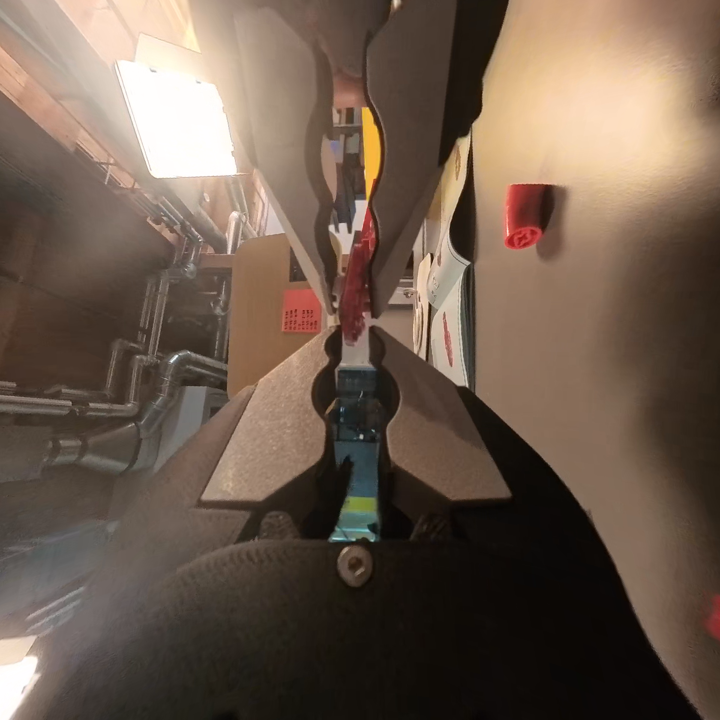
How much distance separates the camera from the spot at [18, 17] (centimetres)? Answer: Depth: 157.2 centimetres.
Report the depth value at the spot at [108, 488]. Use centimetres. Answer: Estimated at 274.7 centimetres.
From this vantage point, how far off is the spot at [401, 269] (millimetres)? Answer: Roughly 125 millimetres.
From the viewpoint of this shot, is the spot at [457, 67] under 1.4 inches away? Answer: no
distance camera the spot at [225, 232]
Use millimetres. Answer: I'd estimate 3891 millimetres.
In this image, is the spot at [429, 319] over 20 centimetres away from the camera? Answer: yes
